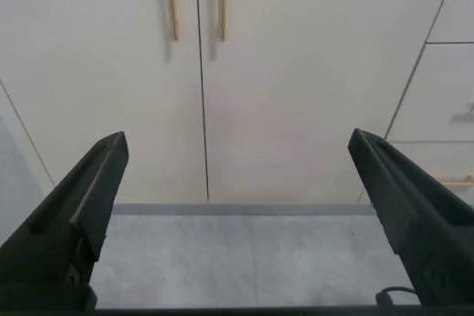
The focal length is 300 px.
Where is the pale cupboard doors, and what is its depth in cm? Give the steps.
Pixel: (292, 95)
Edges: (205, 94), (400, 94)
Size in the image = 400 − 205 = 195 px
Physical size ≈ 39.7 cm
Distance from the camera = focal length × physical size / size in the image = 300 × 39.7 / 195 = 61.1 cm
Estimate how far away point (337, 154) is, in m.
0.70
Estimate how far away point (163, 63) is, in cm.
56.2
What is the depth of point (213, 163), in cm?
72.1
